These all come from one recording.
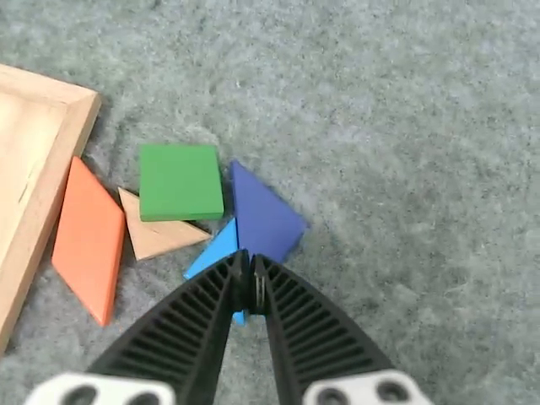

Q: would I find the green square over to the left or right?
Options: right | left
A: left
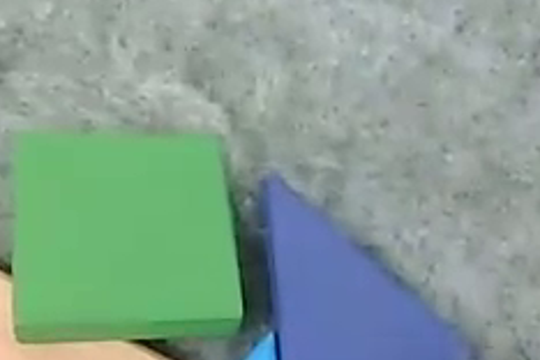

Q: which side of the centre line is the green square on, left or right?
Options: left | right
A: left
